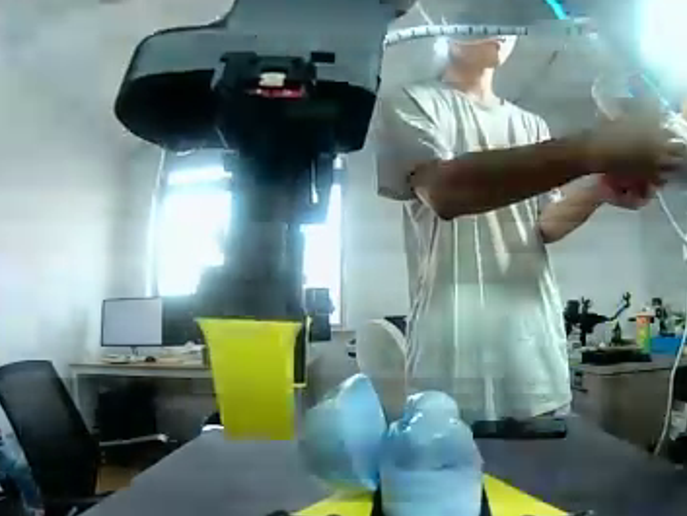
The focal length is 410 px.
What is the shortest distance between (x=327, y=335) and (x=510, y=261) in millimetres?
1784

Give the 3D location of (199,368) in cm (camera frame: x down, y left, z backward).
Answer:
(55.6, 79.1, -205.0)

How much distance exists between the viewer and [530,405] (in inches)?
25.87

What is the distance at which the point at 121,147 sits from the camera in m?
2.950

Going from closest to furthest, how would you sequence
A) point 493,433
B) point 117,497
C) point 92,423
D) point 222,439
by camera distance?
point 117,497
point 493,433
point 222,439
point 92,423

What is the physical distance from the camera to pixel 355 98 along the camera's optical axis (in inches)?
5.43

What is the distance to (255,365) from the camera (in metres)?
0.129

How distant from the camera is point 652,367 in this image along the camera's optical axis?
121.6 cm

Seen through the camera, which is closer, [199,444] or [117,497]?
[117,497]

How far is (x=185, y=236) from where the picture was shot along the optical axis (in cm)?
299.9

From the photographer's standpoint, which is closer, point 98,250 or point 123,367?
point 123,367

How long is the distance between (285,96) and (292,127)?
0.037ft

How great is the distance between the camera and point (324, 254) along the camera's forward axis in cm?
285.8

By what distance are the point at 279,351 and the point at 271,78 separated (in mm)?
89

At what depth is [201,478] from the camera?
0.439 meters

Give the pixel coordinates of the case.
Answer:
[407, 462]

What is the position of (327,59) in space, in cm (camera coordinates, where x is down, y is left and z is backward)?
(-7.2, 0.9, -13.6)

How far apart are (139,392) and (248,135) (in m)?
2.846
